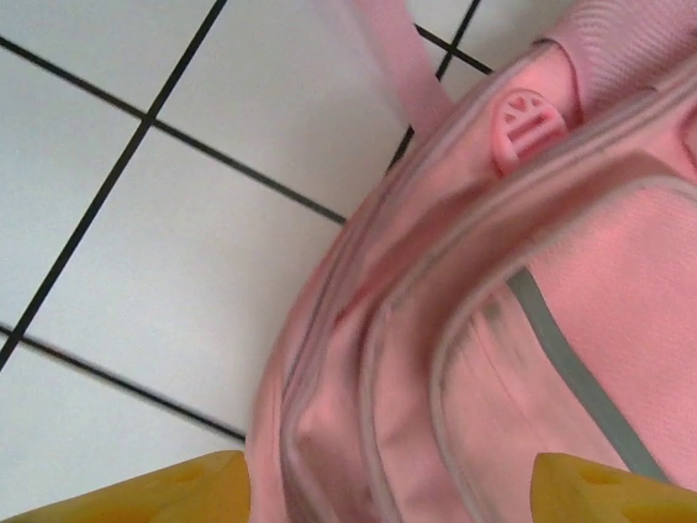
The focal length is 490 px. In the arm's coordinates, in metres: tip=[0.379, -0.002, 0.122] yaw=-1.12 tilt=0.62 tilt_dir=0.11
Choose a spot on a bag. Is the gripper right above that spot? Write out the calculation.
Bag: at (556, 333)
Where the gripper would land: (333, 421)
Offset right in the image ≈ 0.078 m
Offset up in the image ≈ 0.031 m
Image right, in the arm's axes = (cos(yaw), sin(yaw)) = (cos(-1.12), sin(-1.12)) = (0.436, -0.900)
Image up, in the arm's axes = (-sin(yaw), cos(yaw)) = (0.900, 0.436)
Move = offset right * image right + offset up * image up = 0.078 * (0.436, -0.900) + 0.031 * (0.900, 0.436) = (0.062, -0.057) m
New position = tip + move = (0.379, -0.002) + (0.062, -0.057) = (0.441, -0.059) m
Length of the move = sqrt(0.062^2 + (-0.057)^2) = 0.084 m
Lined up (within 0.02 m)? 0.084 >= 0.02, so no
